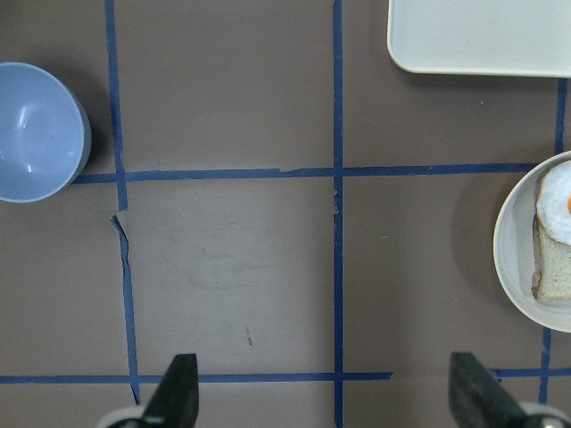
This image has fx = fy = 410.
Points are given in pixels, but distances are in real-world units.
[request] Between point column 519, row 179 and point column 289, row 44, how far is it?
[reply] 0.290 meters
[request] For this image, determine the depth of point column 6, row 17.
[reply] 0.436 meters
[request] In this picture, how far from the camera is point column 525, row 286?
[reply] 0.457 meters
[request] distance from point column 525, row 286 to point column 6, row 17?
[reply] 0.631 meters
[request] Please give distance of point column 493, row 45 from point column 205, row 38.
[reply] 0.303 meters
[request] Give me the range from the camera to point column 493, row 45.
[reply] 0.433 meters
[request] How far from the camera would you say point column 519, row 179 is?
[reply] 0.453 meters
